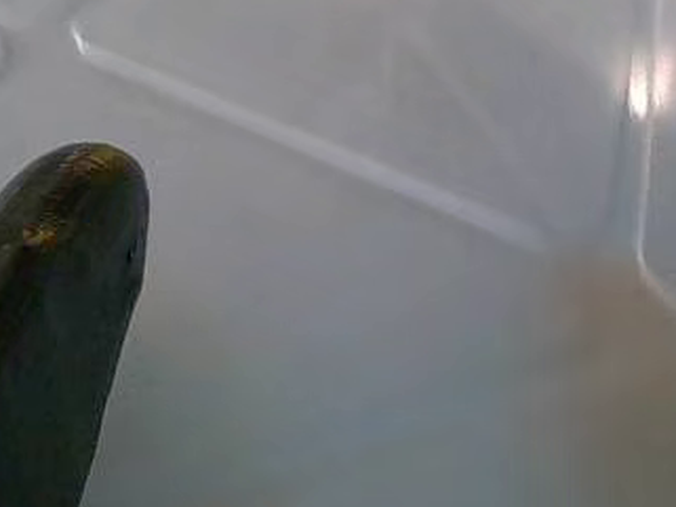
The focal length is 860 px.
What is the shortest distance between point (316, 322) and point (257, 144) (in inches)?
1.55

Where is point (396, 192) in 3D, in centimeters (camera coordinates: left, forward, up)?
(-1.0, 14.1, 1.0)

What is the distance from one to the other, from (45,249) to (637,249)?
0.095 m

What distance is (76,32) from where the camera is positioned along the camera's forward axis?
16.5cm

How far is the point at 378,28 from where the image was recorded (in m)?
0.174

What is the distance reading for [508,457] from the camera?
11.0cm

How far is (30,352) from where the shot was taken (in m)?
0.069

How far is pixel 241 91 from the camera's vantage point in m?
0.156

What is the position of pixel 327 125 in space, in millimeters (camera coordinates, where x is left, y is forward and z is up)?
(2, 151, 23)

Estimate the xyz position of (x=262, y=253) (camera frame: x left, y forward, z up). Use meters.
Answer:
(0.011, 0.130, 0.000)

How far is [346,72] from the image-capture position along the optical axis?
16.2 centimetres

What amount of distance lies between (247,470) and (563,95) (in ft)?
0.317

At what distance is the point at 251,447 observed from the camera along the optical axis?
0.108 m

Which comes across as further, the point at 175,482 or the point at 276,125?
the point at 276,125

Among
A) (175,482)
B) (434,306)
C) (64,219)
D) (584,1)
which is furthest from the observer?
(584,1)

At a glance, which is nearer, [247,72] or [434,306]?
[434,306]

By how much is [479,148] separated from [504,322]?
0.038 meters

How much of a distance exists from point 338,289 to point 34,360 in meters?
0.061

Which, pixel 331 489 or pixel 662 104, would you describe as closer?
pixel 331 489

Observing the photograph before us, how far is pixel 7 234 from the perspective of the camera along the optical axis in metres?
0.076

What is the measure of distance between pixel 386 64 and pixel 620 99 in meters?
0.046

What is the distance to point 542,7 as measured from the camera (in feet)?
0.603

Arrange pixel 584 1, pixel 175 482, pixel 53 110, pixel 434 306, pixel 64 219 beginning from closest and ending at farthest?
pixel 64 219
pixel 175 482
pixel 434 306
pixel 53 110
pixel 584 1
